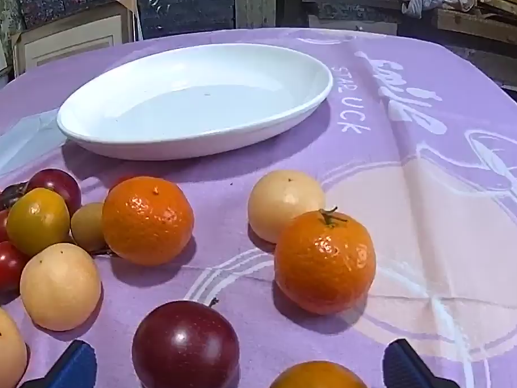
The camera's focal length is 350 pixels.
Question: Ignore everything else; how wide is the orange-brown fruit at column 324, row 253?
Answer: 4.3 cm

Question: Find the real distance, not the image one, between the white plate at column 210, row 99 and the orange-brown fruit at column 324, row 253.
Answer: 24.9 cm

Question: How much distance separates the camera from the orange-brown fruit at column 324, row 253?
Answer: 13.6 cm

